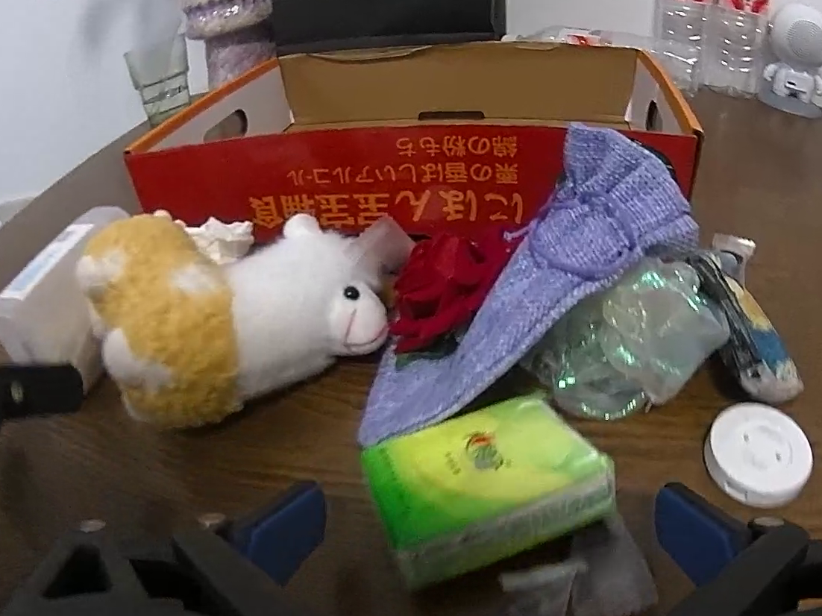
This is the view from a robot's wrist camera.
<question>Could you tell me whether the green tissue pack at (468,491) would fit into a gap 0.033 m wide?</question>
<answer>Nope.</answer>
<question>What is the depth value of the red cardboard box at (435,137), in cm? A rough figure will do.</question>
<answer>Looks like 25 cm.</answer>
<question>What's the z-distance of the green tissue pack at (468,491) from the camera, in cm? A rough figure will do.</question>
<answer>Looks like 15 cm.</answer>
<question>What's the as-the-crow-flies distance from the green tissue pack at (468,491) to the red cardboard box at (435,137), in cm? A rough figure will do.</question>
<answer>Roughly 18 cm.</answer>
